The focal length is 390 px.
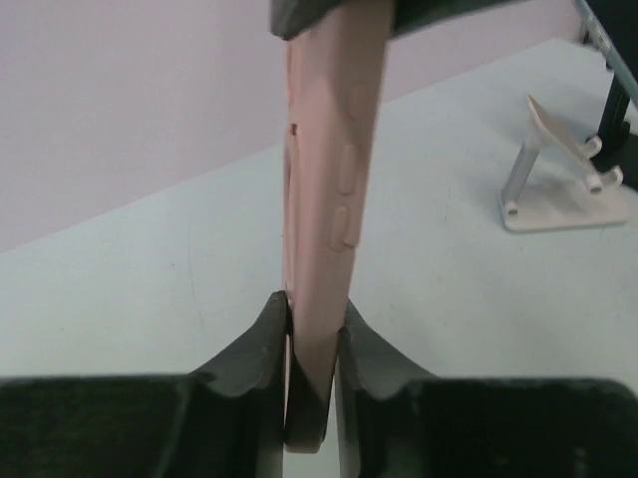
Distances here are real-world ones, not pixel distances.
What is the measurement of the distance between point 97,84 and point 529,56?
2.176 feet

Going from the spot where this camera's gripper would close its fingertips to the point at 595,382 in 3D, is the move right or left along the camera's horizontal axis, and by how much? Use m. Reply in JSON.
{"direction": "right", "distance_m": 0.026}

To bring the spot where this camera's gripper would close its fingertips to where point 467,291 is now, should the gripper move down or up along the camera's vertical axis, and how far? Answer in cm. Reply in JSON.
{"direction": "down", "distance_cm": 2.8}

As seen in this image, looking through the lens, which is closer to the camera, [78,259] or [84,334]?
[84,334]

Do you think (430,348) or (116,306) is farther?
(116,306)

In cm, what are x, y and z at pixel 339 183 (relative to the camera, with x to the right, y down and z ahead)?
(0.4, -1.2, 8.1)

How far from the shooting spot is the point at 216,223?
54.4cm

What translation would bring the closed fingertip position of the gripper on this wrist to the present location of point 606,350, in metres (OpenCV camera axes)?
(0.217, 0.064, 0.143)

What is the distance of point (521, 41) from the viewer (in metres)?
0.65

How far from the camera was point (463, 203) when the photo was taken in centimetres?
43.9

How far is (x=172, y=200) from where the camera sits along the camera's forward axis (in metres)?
0.62

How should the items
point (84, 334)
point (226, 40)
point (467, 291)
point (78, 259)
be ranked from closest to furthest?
1. point (467, 291)
2. point (84, 334)
3. point (226, 40)
4. point (78, 259)

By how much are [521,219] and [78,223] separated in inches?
26.43

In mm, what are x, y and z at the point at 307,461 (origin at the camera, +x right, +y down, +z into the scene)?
(-11, 168, 296)

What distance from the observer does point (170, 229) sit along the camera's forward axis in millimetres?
566

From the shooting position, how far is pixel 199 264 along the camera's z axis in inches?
19.36

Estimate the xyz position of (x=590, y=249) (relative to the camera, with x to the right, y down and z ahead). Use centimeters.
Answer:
(24.7, 0.7, 35.5)

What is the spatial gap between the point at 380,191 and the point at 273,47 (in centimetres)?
26.9

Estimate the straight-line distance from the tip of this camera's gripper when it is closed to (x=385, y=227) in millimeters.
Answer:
308

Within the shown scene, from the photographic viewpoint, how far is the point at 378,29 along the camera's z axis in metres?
0.07

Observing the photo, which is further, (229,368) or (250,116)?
(250,116)

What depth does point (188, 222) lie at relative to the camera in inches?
22.29

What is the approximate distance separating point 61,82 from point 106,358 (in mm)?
375

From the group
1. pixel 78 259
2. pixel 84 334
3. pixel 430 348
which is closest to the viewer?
pixel 430 348

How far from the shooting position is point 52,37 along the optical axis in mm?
486

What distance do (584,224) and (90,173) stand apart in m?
0.67

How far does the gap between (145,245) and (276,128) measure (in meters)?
0.28
